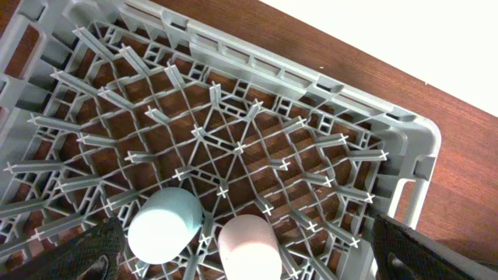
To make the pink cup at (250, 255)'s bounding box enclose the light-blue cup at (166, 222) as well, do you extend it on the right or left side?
Left.
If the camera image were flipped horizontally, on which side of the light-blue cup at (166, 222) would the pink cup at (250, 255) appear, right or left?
Left.
